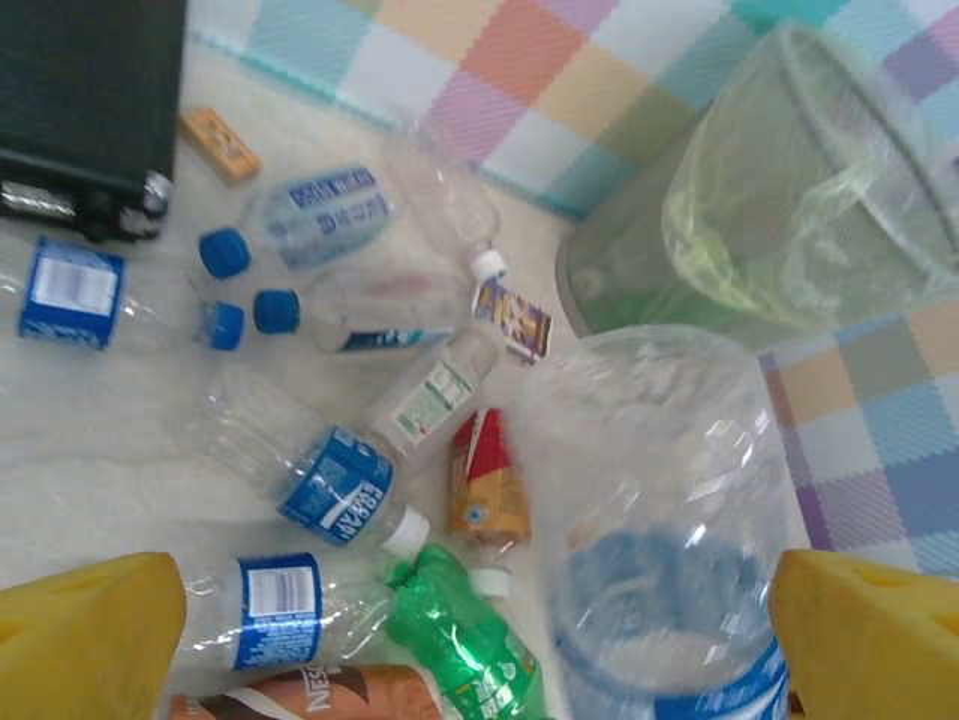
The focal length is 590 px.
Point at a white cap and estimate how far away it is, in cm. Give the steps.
Position in the image: (411, 533)
Endpoints: (396, 556), (421, 515)
Apparent size = √((421 − 396)² + (556 − 515)²) = 48 px
Physical size ≈ 2.9 cm
Depth = focal length × physical size ÷ apparent size = 590 × 2.9 ÷ 48 = 35.6 cm
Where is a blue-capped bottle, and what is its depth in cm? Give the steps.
Position in the image: (65, 293)
Endpoints: (111, 346), (126, 259)
Apparent size = √((126 − 111)² + (346 − 259)²) = 88 px
Physical size ≈ 4.9 cm
Depth = focal length × physical size ÷ apparent size = 590 × 4.9 ÷ 88 = 32.9 cm
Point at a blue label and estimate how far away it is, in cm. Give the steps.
Position in the image: (280, 626)
Endpoints: (277, 557), (277, 665)
Apparent size = 665 − 557 = 108 px
Physical size ≈ 5.4 cm
Depth = focal length × physical size ÷ apparent size = 590 × 5.4 ÷ 108 = 29.5 cm
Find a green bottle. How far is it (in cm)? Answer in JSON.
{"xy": [484, 668], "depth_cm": 34.6}
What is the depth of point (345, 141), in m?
0.544
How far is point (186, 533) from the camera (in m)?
0.340
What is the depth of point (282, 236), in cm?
40.4
